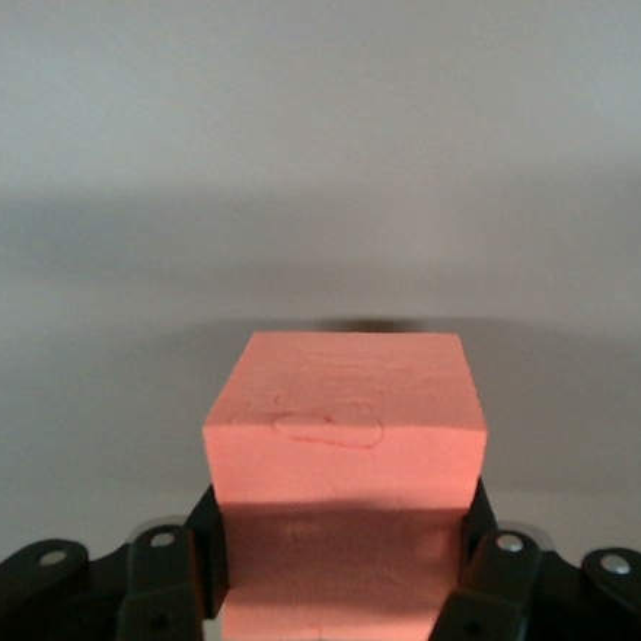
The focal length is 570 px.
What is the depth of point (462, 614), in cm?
8.9
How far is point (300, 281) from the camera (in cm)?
20.4
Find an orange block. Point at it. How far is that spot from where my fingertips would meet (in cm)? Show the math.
Where the fingertips would meet: at (350, 511), depth ≈ 16.4 cm
Orange block: at (344, 437), depth ≈ 12.5 cm
Ahead = object depth - fingertip depth = 12.5 - 16.4 = -3.9 cm
Right of the fingertips ≈ 0.1 cm
Down from the fingertips ≈ -3.1 cm
Distance = √(ahead² + right² + down²) = √((-3.9)² + 0.1² + (-3.1)²) = 5.0 cm
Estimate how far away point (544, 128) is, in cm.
18.6
